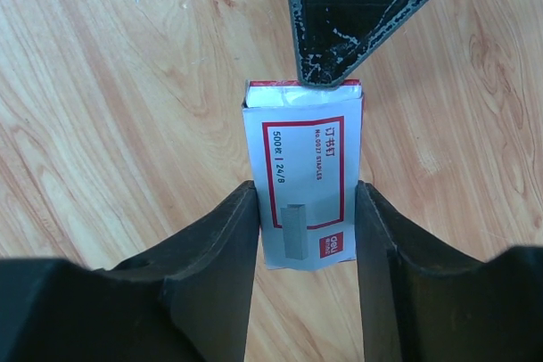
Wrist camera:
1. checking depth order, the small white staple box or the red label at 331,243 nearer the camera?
the small white staple box
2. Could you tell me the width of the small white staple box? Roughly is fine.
about 4 cm
